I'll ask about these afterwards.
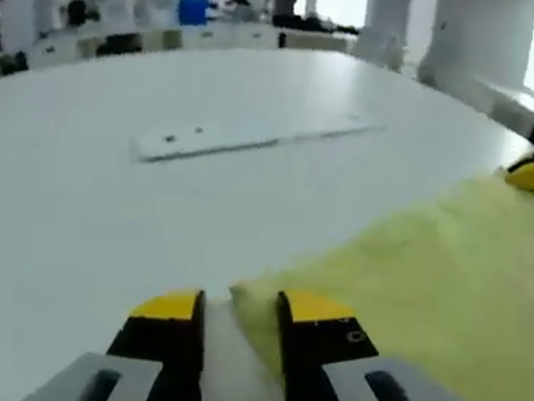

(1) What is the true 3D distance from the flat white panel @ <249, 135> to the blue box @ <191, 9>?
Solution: about 2.122 metres
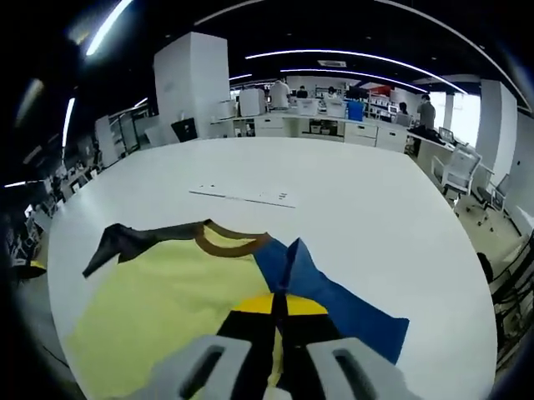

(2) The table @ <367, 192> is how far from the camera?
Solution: about 0.396 metres
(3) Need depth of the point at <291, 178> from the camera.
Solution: about 0.467 metres
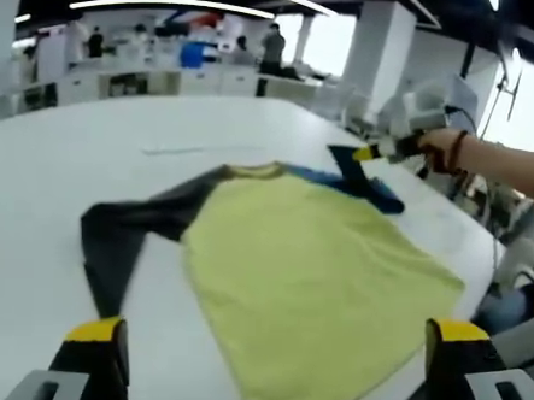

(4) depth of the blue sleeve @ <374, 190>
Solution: about 0.523 metres
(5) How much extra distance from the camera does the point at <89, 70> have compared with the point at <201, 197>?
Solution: about 1.405 metres
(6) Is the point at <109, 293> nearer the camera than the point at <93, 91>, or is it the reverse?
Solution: the point at <109, 293>
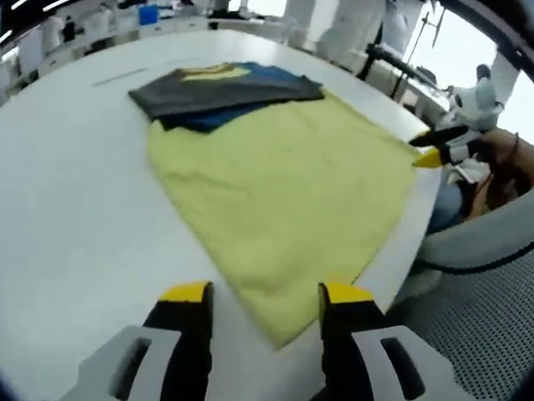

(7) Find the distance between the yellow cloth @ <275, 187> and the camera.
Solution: about 0.189 metres
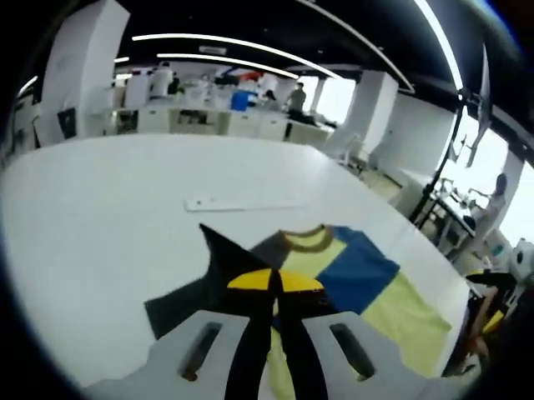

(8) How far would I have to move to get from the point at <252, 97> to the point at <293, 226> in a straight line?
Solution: about 5.869 metres
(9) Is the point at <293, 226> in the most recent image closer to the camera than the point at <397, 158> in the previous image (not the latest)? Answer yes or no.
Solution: no
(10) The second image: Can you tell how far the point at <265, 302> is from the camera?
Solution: about 0.093 metres
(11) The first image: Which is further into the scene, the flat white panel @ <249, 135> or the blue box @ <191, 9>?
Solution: the blue box
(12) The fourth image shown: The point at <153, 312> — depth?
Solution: about 0.073 metres
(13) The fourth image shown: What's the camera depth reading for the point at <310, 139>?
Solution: about 0.252 metres
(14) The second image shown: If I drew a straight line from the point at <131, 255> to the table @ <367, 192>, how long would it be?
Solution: about 0.549 metres
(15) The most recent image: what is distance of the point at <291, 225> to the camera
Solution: about 0.398 metres
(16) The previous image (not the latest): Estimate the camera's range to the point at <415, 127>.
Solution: about 0.421 metres
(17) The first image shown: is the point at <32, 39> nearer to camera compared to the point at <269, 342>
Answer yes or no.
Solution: no
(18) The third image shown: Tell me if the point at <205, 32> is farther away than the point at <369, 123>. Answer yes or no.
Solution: yes
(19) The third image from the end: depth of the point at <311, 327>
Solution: about 0.242 metres
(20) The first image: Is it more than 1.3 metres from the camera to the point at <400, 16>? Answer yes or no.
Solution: yes
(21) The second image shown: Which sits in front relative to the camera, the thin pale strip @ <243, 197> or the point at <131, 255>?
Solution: the point at <131, 255>
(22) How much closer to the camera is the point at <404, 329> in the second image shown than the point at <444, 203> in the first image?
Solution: 0.082 metres
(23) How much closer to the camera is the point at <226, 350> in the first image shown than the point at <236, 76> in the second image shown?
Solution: 4.687 metres
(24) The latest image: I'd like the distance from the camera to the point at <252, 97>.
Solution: about 5.170 metres
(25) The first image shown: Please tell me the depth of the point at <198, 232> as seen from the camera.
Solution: about 0.173 metres
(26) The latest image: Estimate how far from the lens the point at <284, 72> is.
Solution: about 5.270 metres
